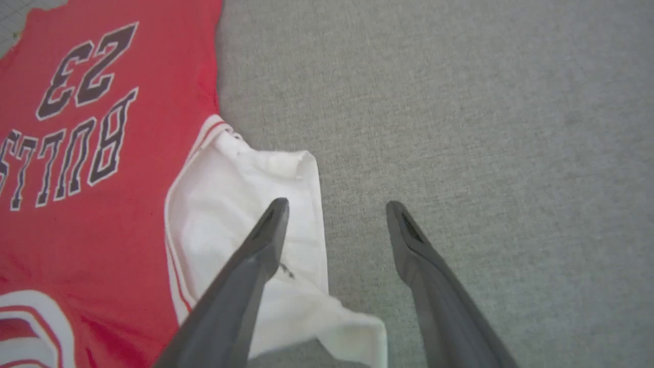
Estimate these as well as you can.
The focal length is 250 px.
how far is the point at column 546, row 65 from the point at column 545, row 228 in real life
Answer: 8.7 centimeters
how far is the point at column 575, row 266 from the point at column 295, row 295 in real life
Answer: 12.3 centimeters
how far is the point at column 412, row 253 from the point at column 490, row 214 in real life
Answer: 6.0 centimeters
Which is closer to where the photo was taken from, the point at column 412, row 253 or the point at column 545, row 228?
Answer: the point at column 412, row 253
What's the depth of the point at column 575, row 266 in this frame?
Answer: 10.6 centimeters
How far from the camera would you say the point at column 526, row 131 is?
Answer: 12.3 centimeters
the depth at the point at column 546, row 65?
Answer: 13.0 centimeters
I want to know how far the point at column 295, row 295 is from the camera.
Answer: 11.5 centimeters
